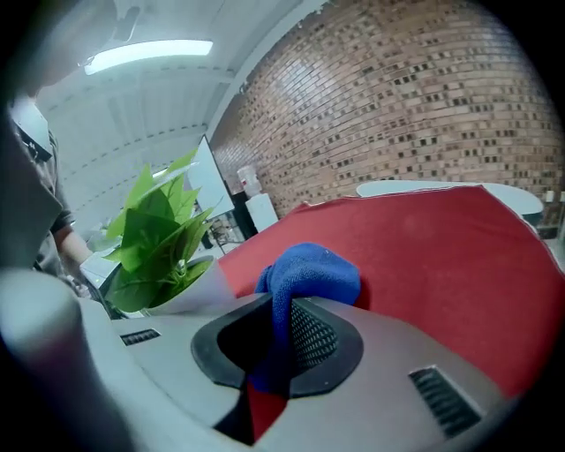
depth of point 275,191
A) 29.3 ft
B) 3.4 ft
C) 7.0 ft
D) 14.4 ft

C) 7.0 ft

Give me the depth of point 264,169.
A) 1.6 ft
B) 6.8 ft
C) 3.3 ft

B) 6.8 ft

Find the distance between point 268,135 and the camera.
A) 1.4 ft
B) 11.2 ft
C) 5.5 ft
D) 2.7 ft

C) 5.5 ft

Point 311,154 to point 264,169, how far?
A) 5.2 ft
B) 3.0 ft
C) 1.7 ft
D) 9.0 ft

B) 3.0 ft

Work out how much farther point 222,119 lies from the camera than point 311,154 does.
A) 1.1 ft
B) 11.4 ft
C) 2.4 ft
D) 5.3 ft

C) 2.4 ft

